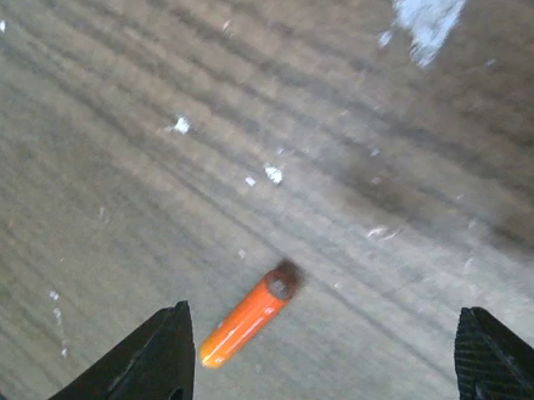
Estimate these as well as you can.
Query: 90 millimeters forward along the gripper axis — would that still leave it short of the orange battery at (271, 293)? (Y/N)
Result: N
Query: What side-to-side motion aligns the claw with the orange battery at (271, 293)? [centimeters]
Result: left 2.0 centimeters
